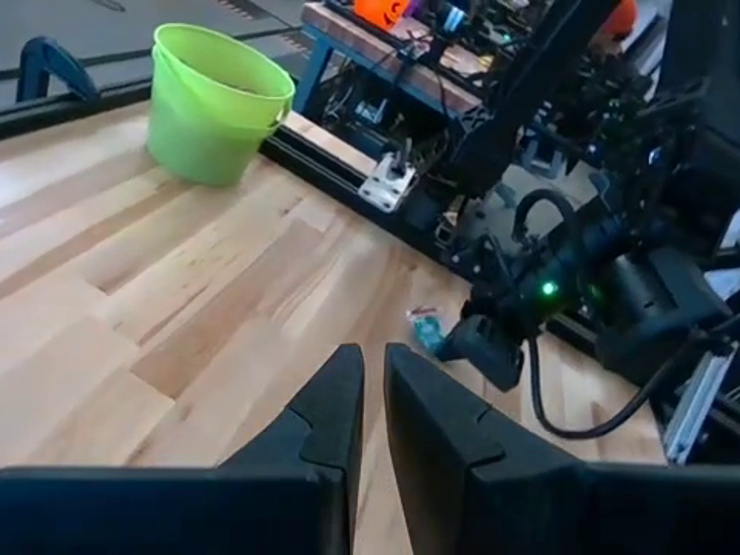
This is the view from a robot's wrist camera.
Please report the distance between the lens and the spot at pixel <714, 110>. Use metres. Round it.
0.33m
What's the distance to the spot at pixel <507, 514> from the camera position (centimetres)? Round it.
5cm
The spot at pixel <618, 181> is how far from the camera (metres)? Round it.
0.36m
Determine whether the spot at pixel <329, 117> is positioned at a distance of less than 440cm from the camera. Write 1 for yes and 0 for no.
1
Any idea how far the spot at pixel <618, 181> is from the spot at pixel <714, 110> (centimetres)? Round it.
7cm
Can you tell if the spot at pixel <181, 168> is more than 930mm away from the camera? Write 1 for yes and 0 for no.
0
